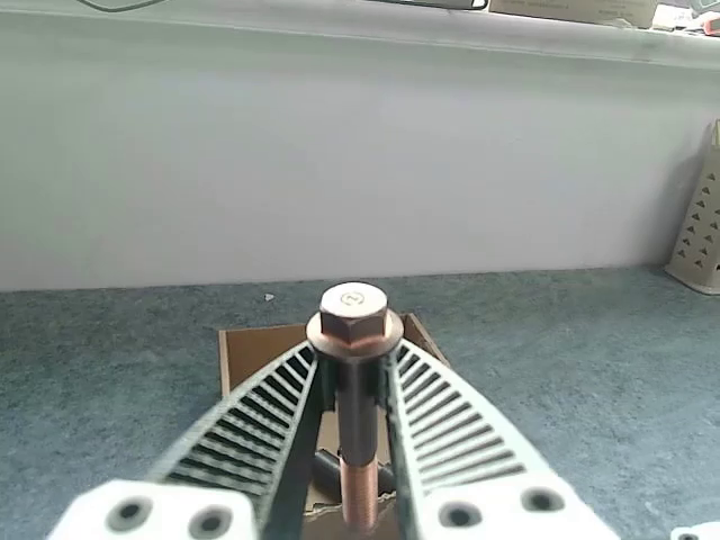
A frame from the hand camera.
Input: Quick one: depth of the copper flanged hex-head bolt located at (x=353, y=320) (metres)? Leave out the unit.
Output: 0.118
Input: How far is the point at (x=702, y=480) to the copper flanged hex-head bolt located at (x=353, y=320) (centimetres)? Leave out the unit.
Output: 36.2
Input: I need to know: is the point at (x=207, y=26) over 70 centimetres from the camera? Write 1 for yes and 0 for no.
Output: 0
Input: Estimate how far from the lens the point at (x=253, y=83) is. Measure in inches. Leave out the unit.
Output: 17.4
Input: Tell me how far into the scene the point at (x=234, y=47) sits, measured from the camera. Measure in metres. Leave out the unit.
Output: 0.425
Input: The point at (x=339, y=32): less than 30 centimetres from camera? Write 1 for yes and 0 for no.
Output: 0
